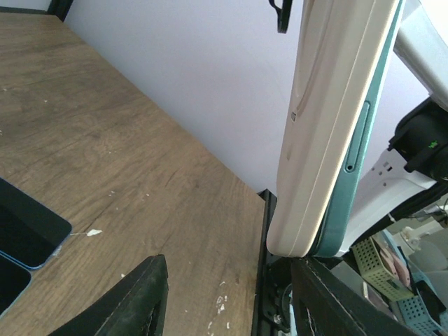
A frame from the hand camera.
What's the lateral misalignment of the phone near (33, 231) relative to the jaws?
a) 22.0 cm right
b) 22.0 cm left
b
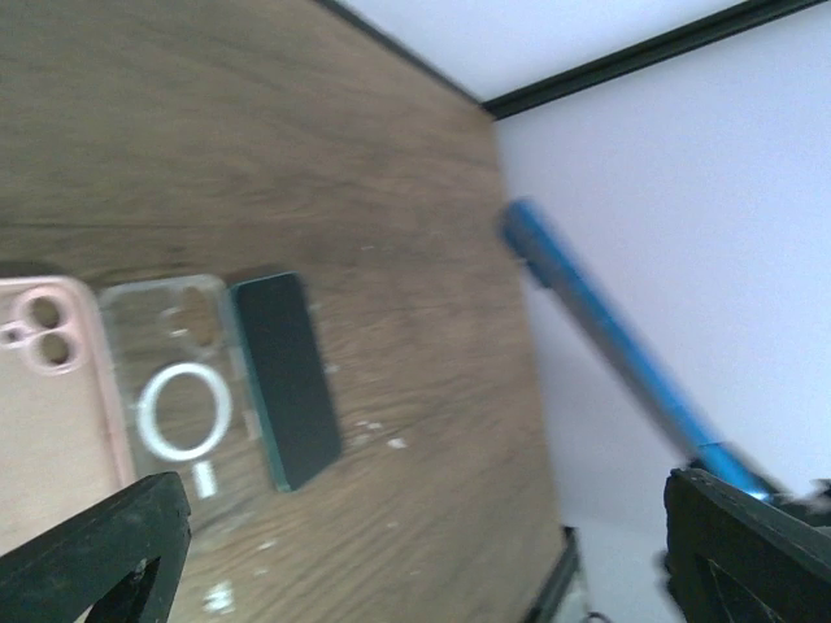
What's the lateral misalignment of the phone case near (179, 370) relative to the jaws?
a) 14.0 cm right
b) 14.0 cm left
b
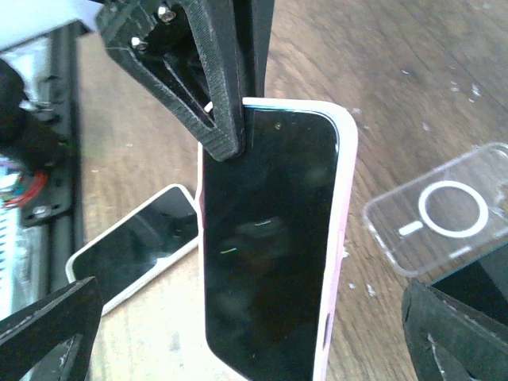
What's the lateral misalignment of the phone case near (339, 115) relative to the jaws?
a) 2.9 cm right
b) 2.9 cm left
a
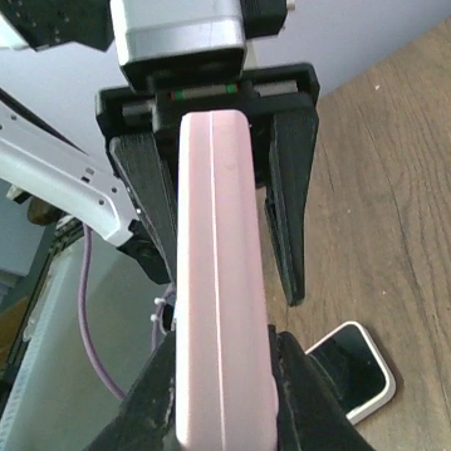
What's the lateral misalignment of the phone relative to the jaws?
a) 8.9 cm left
b) 8.9 cm right
b
